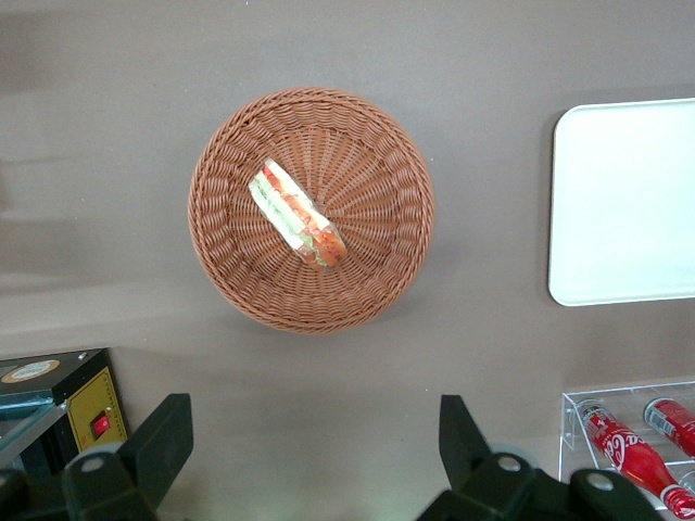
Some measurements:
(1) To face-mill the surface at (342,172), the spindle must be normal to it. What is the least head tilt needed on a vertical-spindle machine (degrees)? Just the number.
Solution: 1
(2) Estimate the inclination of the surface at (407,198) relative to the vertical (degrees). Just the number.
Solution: 32
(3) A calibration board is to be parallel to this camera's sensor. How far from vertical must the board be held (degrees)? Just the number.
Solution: 78
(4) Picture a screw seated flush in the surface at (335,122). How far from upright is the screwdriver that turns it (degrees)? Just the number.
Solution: 56
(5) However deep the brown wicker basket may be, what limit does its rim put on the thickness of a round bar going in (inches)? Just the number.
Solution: 11
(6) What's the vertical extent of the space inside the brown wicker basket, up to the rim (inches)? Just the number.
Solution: 2
